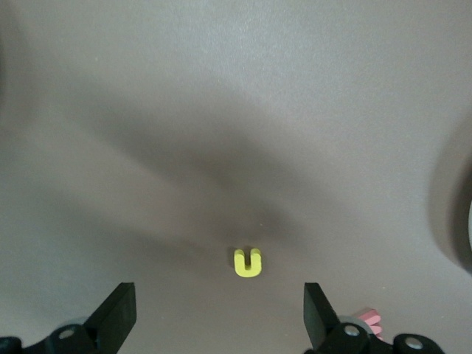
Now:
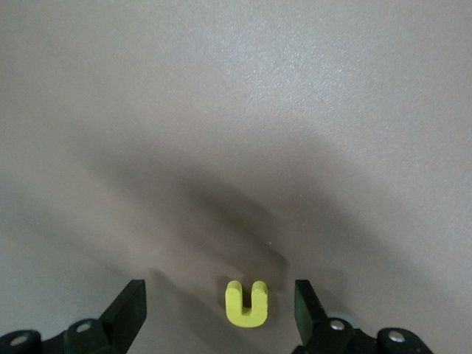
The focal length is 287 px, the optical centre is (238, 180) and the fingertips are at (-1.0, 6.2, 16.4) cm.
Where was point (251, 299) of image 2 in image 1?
[251, 260]
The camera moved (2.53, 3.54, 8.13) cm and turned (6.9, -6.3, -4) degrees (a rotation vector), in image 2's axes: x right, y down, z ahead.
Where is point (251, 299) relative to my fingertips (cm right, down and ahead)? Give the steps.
Same point in image 1: (251, 260)
Lens distortion: small
Corrected for the turn = (251, 260) rotated by (-6.9, 6.3, 4) degrees = (277, 302)
Parallax in x = 277 - 251 = 26 px
Pixels from centre = 277 - 238 = 39 px
Depth = (focal length × move right - pixels from centre × move ahead) / parallax = (287 × 2.53 - 39 × 8.13) / 26 = (726.11 - 317.07) / 26 = 409.04 / 26 = 15.7 cm
Right of the camera = (x - centre x) × depth / focal length = (251 - 238) × 15.7 / 287 = 0.7 cm
Down from the camera = (y - centre y) × depth / focal length = (299 - 180) × 15.7 / 287 = 6.5 cm
From the fingertips = (right, down, depth) - fingertips = (0.7, 6.5, 15.7) - (-1.0, 6.2, 16.4) = (1.7, 0.3, -0.7) cm
Between the fingers? yes
